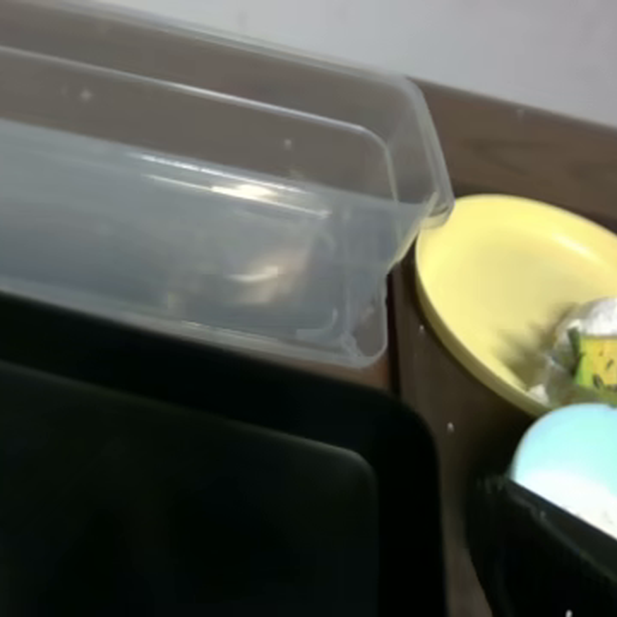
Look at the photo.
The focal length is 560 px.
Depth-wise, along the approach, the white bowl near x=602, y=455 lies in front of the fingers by 5 inches.
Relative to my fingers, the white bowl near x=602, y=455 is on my right.
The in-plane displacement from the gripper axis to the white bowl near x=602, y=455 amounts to 7 inches right and 4 inches down.
